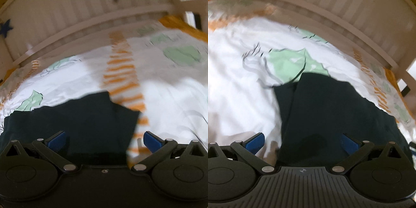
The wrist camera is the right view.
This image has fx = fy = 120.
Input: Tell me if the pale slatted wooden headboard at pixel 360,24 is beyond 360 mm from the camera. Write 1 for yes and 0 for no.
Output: 1
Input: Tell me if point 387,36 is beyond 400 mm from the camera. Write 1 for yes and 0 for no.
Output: 1
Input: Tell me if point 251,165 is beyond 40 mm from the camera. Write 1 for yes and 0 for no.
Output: 1
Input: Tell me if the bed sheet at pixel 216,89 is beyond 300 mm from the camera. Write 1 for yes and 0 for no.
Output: 0
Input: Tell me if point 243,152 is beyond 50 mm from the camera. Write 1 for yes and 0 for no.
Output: 1
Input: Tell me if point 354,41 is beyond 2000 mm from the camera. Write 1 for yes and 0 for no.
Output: 0
